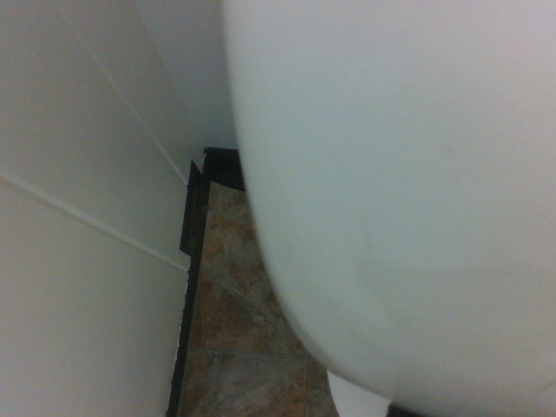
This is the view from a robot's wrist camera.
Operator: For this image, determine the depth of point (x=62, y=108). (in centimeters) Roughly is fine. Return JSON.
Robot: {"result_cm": 38}
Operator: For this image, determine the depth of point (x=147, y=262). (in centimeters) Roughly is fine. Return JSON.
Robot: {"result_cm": 58}
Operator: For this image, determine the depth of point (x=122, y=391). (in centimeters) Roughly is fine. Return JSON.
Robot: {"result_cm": 54}
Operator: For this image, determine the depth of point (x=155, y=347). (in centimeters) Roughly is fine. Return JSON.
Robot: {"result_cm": 63}
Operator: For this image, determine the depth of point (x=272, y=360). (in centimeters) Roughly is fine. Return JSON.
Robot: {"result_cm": 72}
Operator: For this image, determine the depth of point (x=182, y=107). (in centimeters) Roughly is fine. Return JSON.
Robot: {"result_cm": 64}
